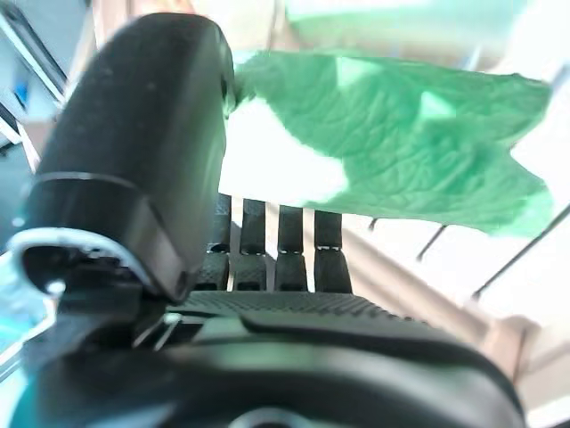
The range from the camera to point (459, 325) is 27.9 centimetres.
